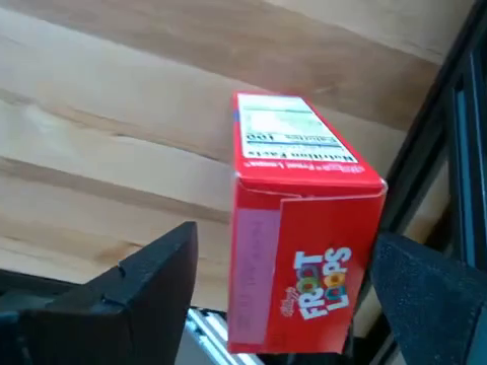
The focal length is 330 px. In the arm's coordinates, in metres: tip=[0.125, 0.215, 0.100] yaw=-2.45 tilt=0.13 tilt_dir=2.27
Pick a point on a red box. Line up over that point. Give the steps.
Red box: pixel (309, 191)
Where the gripper would land: (285, 239)
Gap right in the image ≈ 0.006 m
Gap up in the image ≈ 0.021 m
Image right, in the arm's axes = (cos(yaw), sin(yaw)) = (cos(-2.45), sin(-2.45)) = (-0.770, -0.638)
Image up, in the arm's axes = (-sin(yaw), cos(yaw)) = (0.638, -0.770)
Move = gap right × image right + gap up × image up = 0.006 × (-0.770, -0.638) + 0.021 × (0.638, -0.770) = (0.009, -0.020) m
Target = tip + move = (0.125, 0.215) + (0.009, -0.020) = (0.134, 0.195) m
Distance to move = √(0.009² + (-0.020)²) = 0.022 m
Lined up before the move (within 0.02 m)? 0.022 ≥ 0.02, so no
